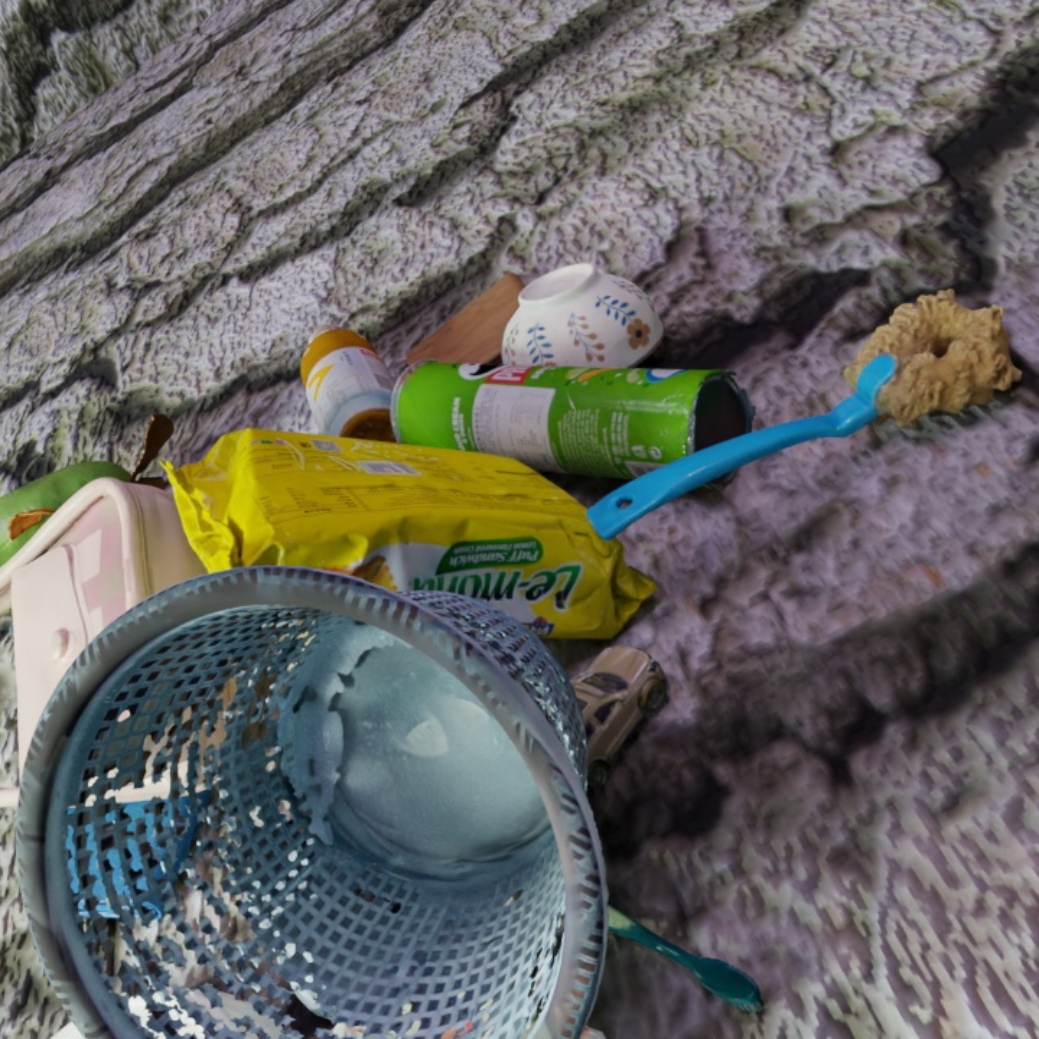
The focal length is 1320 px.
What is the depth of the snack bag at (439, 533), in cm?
74.0
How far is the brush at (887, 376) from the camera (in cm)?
71.0
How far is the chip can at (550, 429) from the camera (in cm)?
83.3
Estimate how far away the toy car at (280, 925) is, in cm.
68.7
